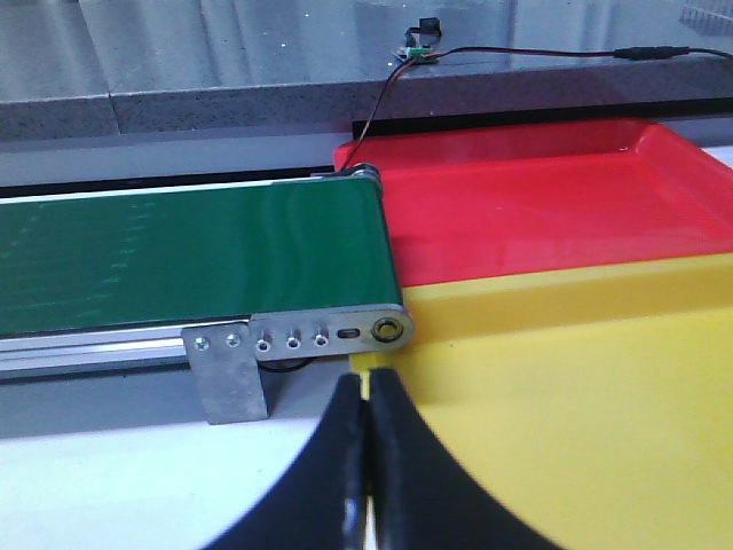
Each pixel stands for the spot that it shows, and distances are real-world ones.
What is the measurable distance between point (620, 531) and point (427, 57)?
442 millimetres

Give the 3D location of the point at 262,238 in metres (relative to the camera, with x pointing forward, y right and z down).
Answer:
(0.344, -0.061, -0.014)

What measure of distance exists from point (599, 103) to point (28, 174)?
0.569 meters

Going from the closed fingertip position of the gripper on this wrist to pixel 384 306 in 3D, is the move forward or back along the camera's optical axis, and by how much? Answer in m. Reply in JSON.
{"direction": "forward", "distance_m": 0.165}

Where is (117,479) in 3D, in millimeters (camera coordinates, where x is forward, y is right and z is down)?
(287, -124, 110)

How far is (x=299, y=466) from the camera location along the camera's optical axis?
0.260 feet

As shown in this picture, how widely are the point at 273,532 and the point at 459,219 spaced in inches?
17.36

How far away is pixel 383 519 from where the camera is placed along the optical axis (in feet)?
0.267

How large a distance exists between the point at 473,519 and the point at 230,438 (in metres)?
0.262

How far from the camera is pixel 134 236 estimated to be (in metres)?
0.352

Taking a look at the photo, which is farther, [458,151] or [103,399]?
[458,151]

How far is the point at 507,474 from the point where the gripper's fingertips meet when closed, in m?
0.186

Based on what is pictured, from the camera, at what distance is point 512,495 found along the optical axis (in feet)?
0.871

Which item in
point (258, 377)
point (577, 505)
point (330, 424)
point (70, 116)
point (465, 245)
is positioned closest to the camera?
point (330, 424)

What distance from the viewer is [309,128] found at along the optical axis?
56.0 cm

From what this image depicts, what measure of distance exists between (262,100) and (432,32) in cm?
23.7

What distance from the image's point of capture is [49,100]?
516 millimetres

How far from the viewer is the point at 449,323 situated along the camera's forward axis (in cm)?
35.5

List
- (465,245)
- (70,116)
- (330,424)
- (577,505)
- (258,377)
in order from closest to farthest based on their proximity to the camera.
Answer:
(330,424)
(577,505)
(258,377)
(465,245)
(70,116)

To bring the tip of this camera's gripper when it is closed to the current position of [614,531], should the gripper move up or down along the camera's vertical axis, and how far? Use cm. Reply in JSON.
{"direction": "down", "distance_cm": 8.6}

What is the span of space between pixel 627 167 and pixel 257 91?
36.5 centimetres

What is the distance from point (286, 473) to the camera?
78 mm

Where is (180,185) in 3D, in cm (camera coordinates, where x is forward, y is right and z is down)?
(58.7, -18.9, -8.0)

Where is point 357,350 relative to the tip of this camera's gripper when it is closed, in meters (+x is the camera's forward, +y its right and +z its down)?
(0.172, -0.006, 0.013)

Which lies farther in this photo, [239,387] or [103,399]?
[103,399]

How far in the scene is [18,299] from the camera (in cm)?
30.0

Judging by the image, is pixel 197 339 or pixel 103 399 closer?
pixel 197 339
